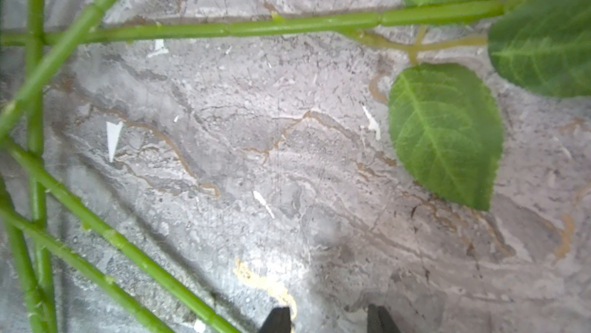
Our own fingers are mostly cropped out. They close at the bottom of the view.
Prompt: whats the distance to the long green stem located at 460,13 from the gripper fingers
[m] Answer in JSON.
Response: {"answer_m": 0.106}

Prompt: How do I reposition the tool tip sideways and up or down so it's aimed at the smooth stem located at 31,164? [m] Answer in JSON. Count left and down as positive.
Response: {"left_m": 0.138, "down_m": -0.034}

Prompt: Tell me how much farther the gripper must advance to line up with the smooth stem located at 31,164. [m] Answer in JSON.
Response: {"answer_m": 0.047}

